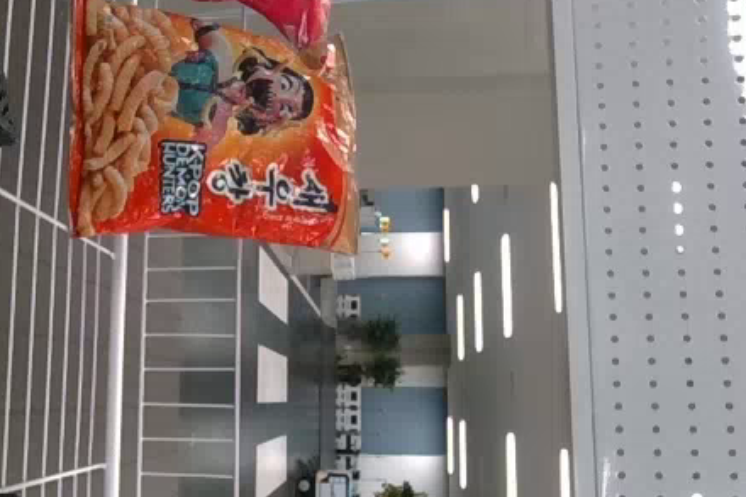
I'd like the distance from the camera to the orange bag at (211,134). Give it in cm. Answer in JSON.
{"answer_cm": 46.1}
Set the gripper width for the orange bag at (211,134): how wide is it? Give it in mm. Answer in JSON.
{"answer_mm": 198}
